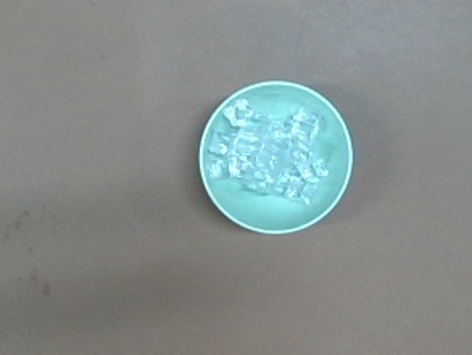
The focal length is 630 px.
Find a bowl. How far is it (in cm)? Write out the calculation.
Location: (269, 215)
Endpoints: (276, 81), (276, 233)
Size in the image = 233 - 81 = 152 px
Actual size: about 13.7 cm
Distance = focal length * actual size / size in the image = 630 * 13.7 / 152 = 56.8 cm
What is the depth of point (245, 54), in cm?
58.9
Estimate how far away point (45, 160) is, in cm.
60.2
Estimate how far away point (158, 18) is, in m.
0.585
